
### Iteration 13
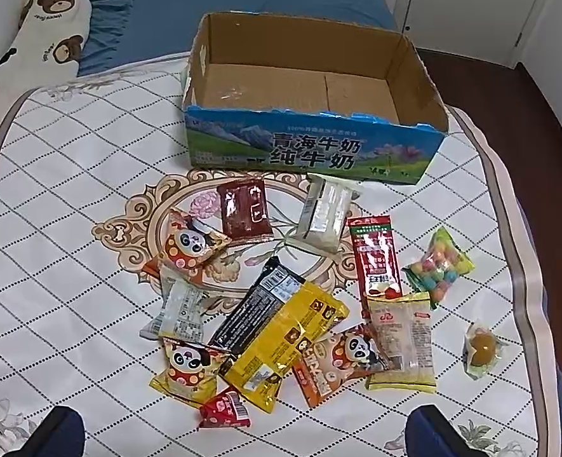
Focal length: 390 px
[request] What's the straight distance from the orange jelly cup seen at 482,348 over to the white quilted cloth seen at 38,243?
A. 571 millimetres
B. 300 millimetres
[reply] A

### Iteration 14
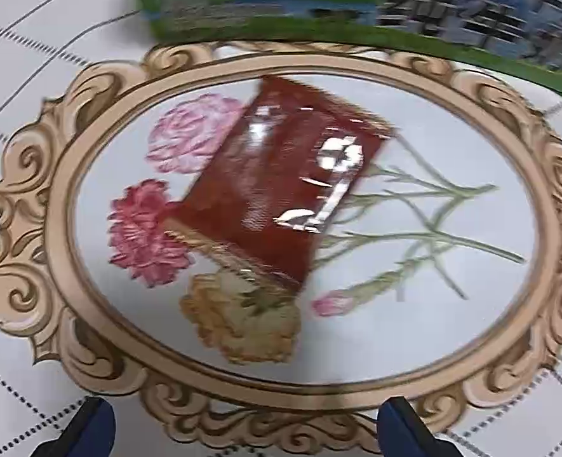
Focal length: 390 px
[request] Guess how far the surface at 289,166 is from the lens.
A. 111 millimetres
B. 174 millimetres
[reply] B
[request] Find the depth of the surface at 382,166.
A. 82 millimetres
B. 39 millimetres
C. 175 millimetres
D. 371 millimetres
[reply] C

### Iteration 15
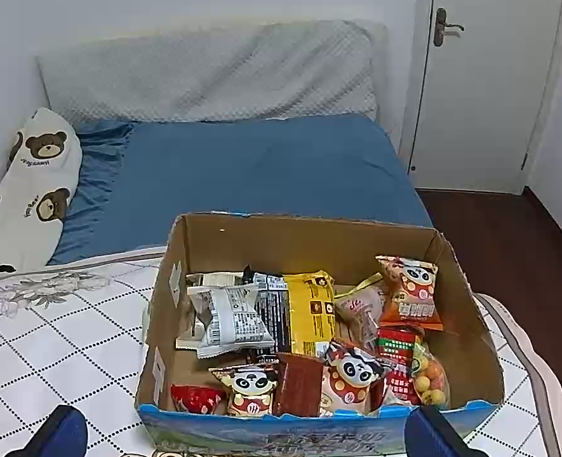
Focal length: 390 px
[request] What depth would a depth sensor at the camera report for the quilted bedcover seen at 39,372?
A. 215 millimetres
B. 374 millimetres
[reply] B
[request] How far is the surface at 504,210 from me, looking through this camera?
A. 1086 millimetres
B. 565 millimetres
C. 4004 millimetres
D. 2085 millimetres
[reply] D
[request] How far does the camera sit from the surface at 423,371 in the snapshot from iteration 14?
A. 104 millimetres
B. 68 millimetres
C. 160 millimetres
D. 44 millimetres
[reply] C
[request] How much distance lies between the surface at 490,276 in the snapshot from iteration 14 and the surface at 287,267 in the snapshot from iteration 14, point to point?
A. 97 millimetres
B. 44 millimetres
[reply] A
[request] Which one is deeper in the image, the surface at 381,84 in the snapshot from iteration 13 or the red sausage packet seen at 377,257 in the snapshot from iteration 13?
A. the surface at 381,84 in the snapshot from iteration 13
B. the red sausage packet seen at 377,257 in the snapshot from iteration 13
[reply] A
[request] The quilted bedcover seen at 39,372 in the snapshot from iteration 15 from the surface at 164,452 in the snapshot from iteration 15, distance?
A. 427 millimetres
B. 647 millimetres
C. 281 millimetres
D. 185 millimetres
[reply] D
